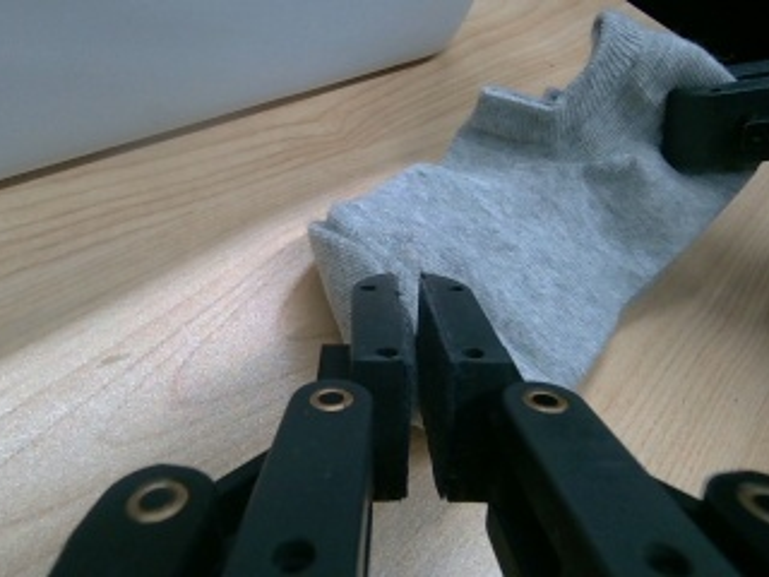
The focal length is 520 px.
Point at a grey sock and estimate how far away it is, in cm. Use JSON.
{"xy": [551, 215], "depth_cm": 16.3}
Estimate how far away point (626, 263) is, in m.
0.160
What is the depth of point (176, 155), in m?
0.155
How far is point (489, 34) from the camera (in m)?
0.276
